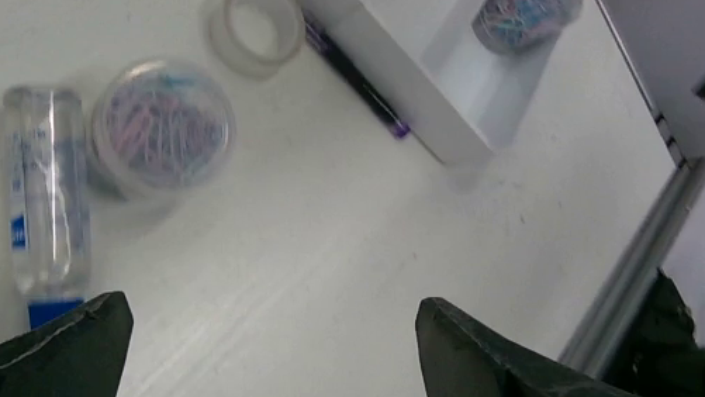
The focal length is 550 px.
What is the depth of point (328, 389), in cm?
32.3
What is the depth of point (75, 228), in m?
0.23
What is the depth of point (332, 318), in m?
0.33
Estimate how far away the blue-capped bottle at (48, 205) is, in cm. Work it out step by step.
Physical span ≈ 3.2 cm
Edge pixels: (12, 207), (86, 203)
Span in the image = √((86 − 12)² + (207 − 203)²) = 74 px
Depth = focal length × physical span ÷ span in the image = 550 × 3.2 ÷ 74 = 23.8 cm
